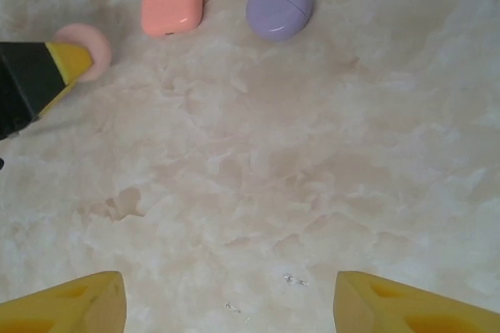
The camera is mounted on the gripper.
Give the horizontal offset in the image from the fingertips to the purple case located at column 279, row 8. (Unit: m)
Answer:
Estimate: 0.038 m right.
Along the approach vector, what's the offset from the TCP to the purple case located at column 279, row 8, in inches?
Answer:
Looks like 9.3 in.
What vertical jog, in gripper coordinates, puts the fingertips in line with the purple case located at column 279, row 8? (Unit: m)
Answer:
You'd move 0.028 m up.
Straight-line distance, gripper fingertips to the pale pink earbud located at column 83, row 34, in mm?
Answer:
I estimate 303 mm.
